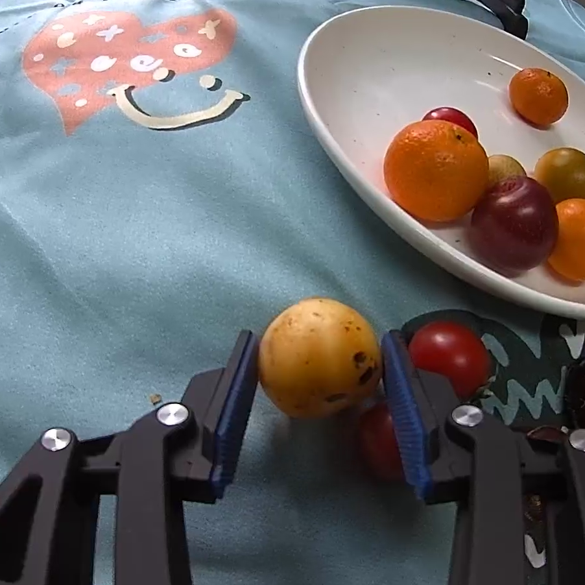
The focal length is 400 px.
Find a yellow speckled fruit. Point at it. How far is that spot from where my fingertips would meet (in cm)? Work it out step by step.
Where the fingertips would meet: at (317, 342), depth: about 13.1 cm
Yellow speckled fruit: at (319, 356), depth: about 10.8 cm
Forward = object depth - fingertip depth = 10.8 - 13.1 = -2.3 cm
Right of the fingertips: about 0.0 cm
Down from the fingertips: about -0.2 cm
Distance = sqrt(forward^2 + right^2 + down^2) = sqrt((-2.3)^2 + 0.0^2 + (-0.2)^2) = 2.3 cm
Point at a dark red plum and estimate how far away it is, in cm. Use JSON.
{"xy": [515, 224], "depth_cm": 14.2}
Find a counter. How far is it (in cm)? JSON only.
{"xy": [72, 229], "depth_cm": 14.8}
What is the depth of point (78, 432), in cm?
10.7
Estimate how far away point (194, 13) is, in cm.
26.0
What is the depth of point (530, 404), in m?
0.141
